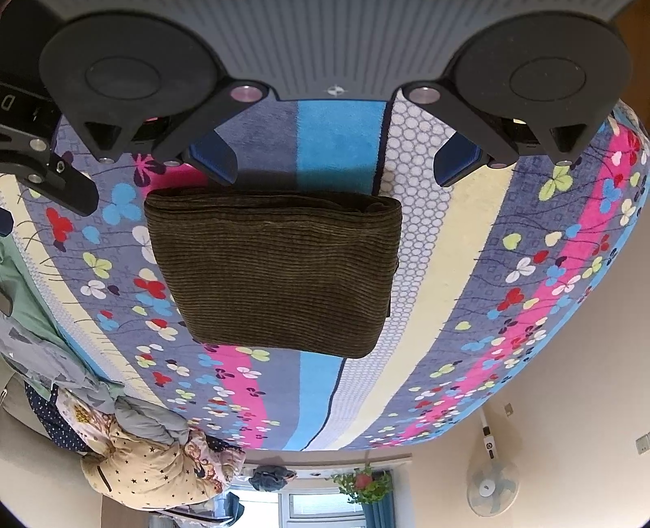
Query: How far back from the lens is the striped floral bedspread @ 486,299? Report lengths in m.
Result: 0.553
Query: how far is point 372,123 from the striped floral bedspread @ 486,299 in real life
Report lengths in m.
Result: 0.429
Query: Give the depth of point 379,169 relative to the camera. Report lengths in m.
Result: 0.353
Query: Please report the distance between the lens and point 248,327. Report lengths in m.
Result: 0.447
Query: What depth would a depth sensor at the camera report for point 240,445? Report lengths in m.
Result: 1.345
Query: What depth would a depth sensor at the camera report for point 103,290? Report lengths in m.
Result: 0.489
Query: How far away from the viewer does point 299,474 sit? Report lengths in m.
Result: 1.855
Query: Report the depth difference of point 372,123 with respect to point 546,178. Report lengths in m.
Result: -0.047
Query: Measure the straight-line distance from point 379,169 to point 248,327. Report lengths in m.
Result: 0.300
